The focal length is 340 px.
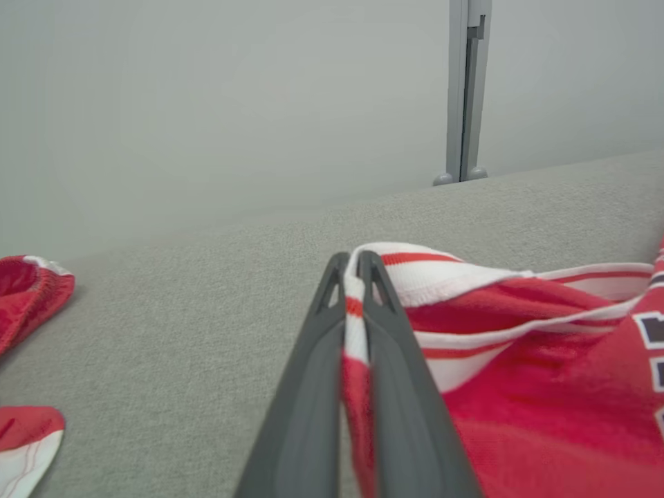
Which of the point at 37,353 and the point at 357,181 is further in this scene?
the point at 357,181

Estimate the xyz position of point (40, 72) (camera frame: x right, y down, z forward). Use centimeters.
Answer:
(-44.1, -26.7, 52.4)

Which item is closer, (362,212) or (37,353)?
(37,353)

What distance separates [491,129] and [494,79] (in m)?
0.088

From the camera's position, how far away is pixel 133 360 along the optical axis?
0.227 meters

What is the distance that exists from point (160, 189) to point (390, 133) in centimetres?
42.9

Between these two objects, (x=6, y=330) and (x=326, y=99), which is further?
(x=326, y=99)

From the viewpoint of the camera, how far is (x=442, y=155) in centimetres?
61.7

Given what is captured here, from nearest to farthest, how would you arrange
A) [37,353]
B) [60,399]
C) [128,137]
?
1. [60,399]
2. [37,353]
3. [128,137]

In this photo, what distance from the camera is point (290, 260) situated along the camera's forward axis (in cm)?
28.5

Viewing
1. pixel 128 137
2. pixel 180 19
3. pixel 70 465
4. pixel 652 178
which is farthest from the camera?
pixel 128 137

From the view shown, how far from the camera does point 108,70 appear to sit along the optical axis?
0.524 meters

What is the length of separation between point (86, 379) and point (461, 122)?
0.618 metres

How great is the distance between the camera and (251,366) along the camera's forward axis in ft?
0.665

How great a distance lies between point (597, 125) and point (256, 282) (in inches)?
27.58

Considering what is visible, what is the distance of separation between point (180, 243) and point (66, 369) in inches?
5.92

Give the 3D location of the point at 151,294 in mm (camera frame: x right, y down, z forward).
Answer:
(-145, 37, 286)

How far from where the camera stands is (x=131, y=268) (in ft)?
1.087

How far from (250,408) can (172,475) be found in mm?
43

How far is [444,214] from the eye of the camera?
304mm

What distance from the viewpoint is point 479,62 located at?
53.1 cm

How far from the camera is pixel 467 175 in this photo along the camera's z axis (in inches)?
25.57

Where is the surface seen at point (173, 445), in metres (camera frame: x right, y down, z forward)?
(-0.078, 0.097, 0.174)
